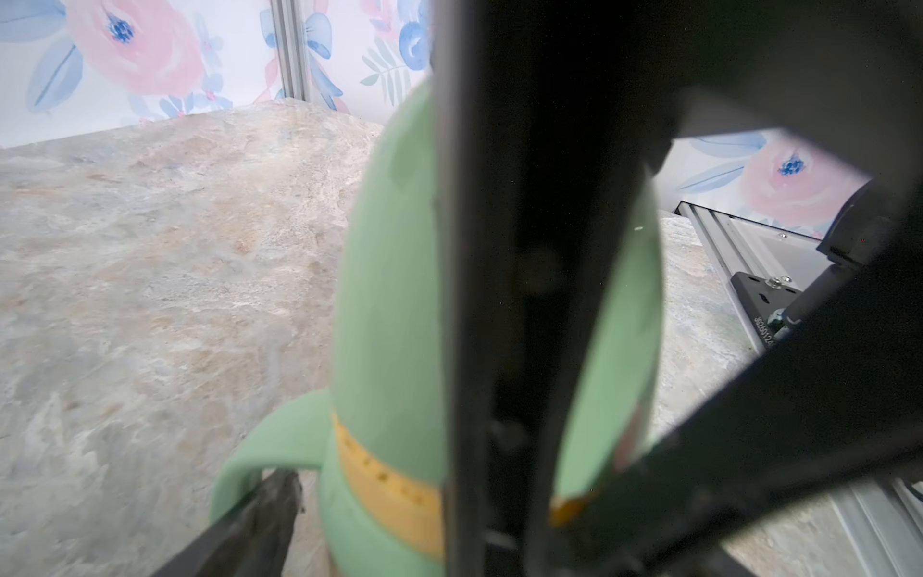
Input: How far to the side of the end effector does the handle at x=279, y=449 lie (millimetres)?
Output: left 38mm
